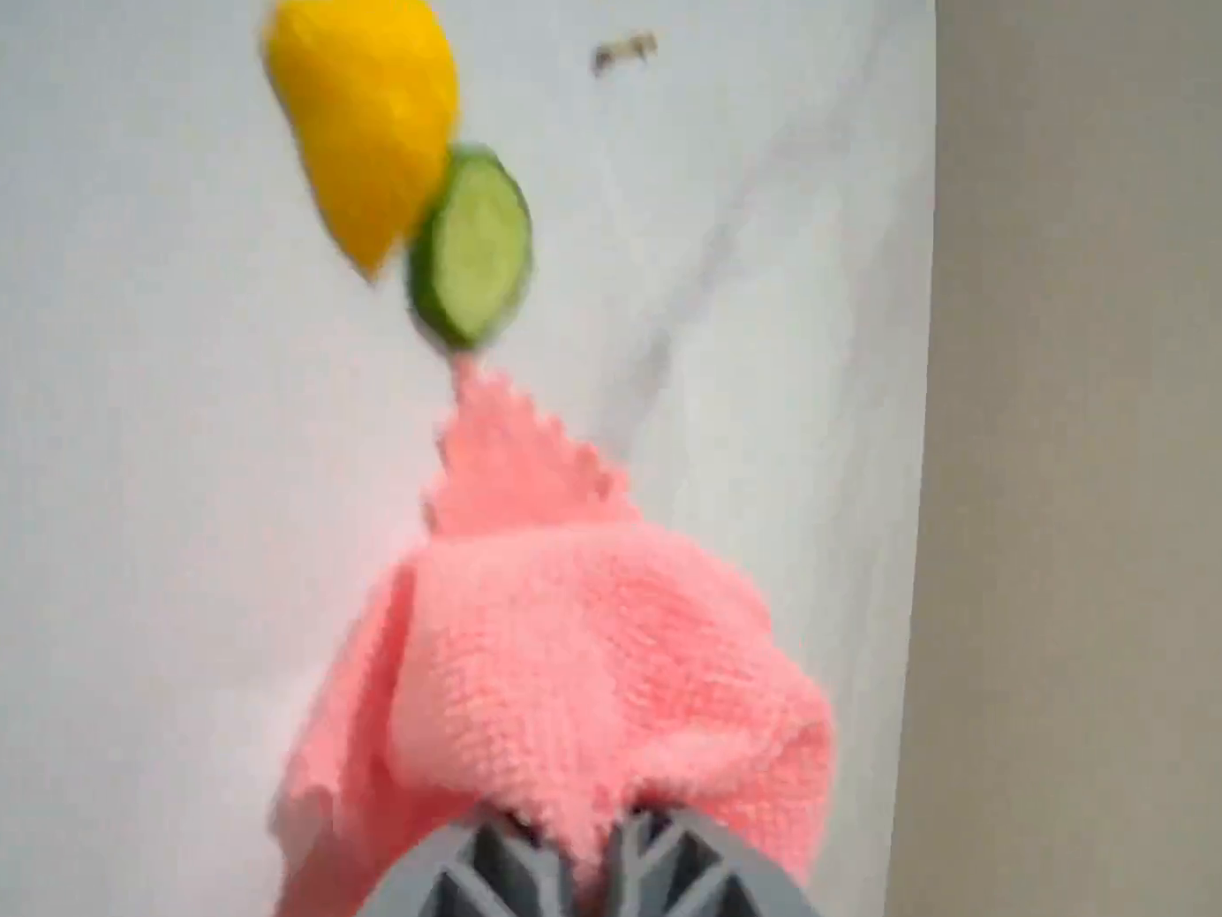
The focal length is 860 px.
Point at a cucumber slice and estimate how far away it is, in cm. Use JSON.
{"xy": [472, 247], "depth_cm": 13.2}
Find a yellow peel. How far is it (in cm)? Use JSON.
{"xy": [369, 110], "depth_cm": 10.6}
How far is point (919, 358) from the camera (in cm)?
64.1
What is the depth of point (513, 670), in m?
0.111
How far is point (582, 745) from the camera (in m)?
0.110
